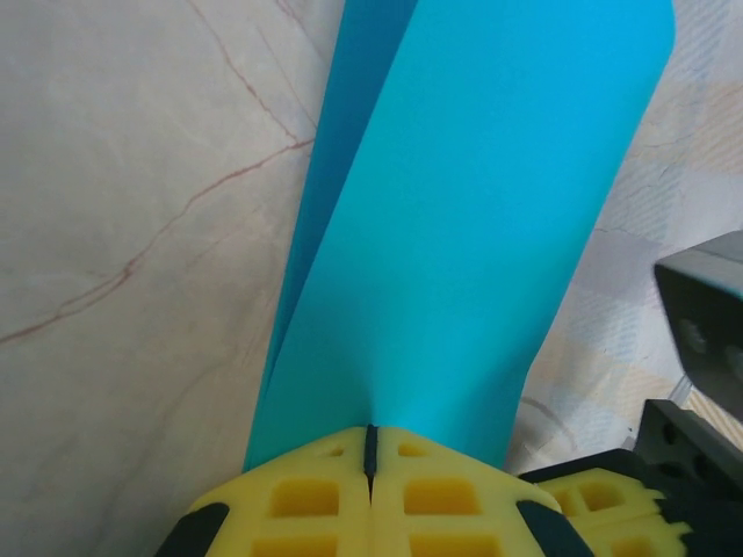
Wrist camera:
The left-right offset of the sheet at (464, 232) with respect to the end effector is 0.020 metres to the right.
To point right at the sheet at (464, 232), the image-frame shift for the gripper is up.
